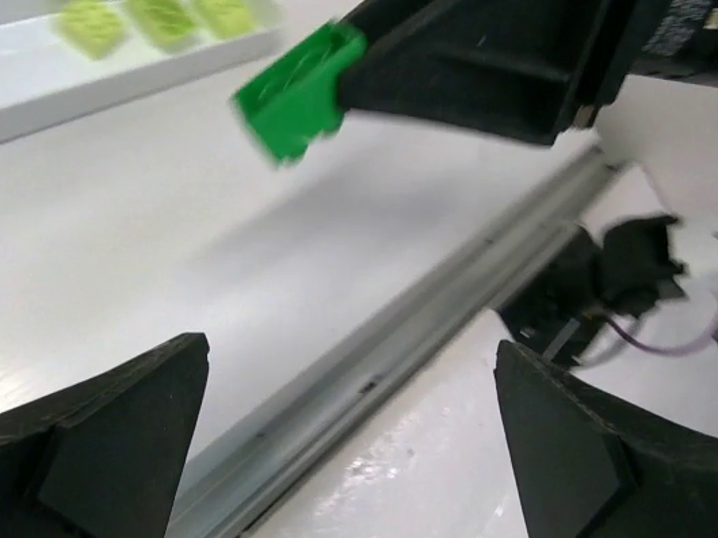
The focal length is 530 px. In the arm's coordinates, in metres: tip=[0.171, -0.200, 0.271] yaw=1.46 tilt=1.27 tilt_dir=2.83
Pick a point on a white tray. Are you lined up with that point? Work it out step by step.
White tray: at (12, 80)
Going straight down, the gripper lands at: (156, 416)
Offset right in the image ≈ -0.124 m
Offset up in the image ≈ 0.215 m
Image right, in the arm's axes = (cos(yaw), sin(yaw)) = (cos(1.46), sin(1.46)) = (0.111, 0.994)
Image up, in the arm's axes = (-sin(yaw), cos(yaw)) = (-0.994, 0.111)
Move = offset right · image right + offset up · image up = -0.124 · (0.111, 0.994) + 0.215 · (-0.994, 0.111) = (-0.227, -0.099) m
New position = tip + move = (0.171, -0.200) + (-0.227, -0.099) = (-0.056, -0.299) m
Length of the move = √((-0.227)² + (-0.099)²) = 0.248 m
Lined up (within 0.02 m)? 0.248 ≥ 0.02, so no
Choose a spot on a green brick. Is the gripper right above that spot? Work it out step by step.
Green brick: at (88, 23)
Going straight down, the gripper lands at: (156, 416)
Offset right in the image ≈ -0.088 m
Offset up in the image ≈ 0.266 m
Image right, in the arm's axes = (cos(yaw), sin(yaw)) = (cos(1.46), sin(1.46)) = (0.111, 0.994)
Image up, in the arm's axes = (-sin(yaw), cos(yaw)) = (-0.994, 0.111)
Move = offset right · image right + offset up · image up = -0.088 · (0.111, 0.994) + 0.266 · (-0.994, 0.111) = (-0.274, -0.058) m
New position = tip + move = (0.171, -0.200) + (-0.274, -0.058) = (-0.103, -0.258) m
Length of the move = √((-0.274)² + (-0.058)²) = 0.280 m
Lined up (within 0.02 m)? 0.280 ≥ 0.02, so no
